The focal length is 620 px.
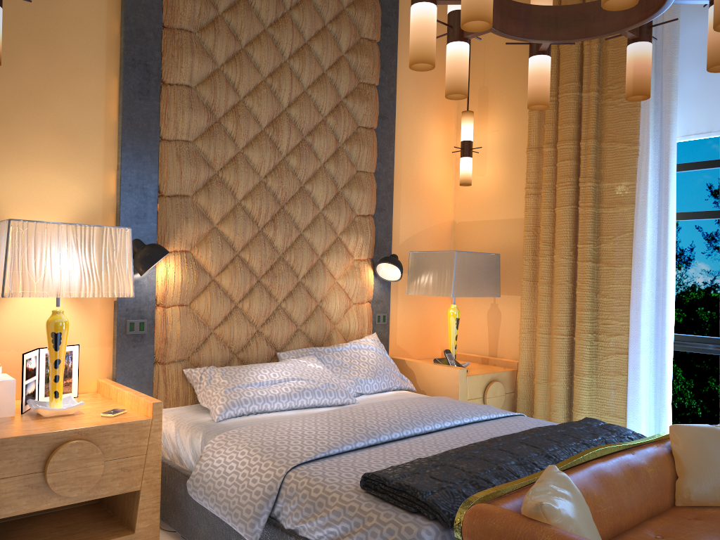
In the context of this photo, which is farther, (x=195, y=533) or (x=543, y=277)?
(x=543, y=277)

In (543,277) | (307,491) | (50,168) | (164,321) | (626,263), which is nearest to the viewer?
(307,491)

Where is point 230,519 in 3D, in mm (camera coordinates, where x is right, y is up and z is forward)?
(-480, -882, 2321)

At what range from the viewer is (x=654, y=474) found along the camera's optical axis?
237cm

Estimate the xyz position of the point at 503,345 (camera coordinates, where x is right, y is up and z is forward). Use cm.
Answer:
(103, -45, 450)

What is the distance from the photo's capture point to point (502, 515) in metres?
1.70

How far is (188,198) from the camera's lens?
334cm

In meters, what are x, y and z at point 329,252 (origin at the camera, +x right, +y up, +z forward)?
(-0.19, 0.20, 3.97)

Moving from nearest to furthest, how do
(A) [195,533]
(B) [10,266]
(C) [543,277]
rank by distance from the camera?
(B) [10,266] < (A) [195,533] < (C) [543,277]

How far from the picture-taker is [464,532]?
5.74 feet

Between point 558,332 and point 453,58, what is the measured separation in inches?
83.9

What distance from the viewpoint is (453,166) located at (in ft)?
15.9

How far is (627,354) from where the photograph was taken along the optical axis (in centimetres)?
366

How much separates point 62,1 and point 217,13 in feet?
2.61

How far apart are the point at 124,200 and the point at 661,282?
297 centimetres

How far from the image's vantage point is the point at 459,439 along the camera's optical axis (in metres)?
2.67

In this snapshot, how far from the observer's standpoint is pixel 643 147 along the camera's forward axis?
3.59m

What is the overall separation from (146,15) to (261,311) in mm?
1686

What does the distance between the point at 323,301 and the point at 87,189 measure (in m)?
1.53

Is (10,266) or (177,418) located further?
(177,418)

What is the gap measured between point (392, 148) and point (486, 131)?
79cm

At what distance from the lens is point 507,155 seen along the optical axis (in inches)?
177

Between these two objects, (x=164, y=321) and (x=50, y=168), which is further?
(x=164, y=321)
